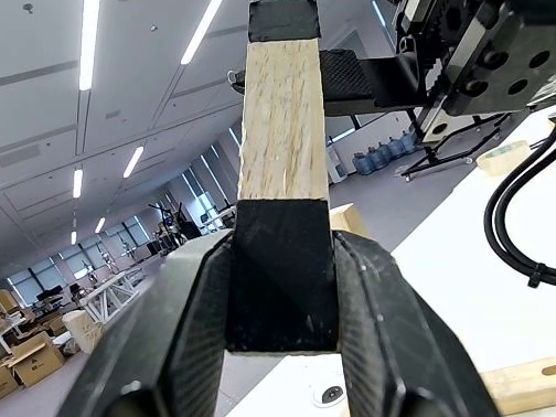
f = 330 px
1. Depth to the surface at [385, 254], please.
roughly 7.5cm
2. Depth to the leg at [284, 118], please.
roughly 10.6cm
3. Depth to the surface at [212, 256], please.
roughly 7.7cm
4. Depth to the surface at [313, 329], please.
roughly 8.1cm
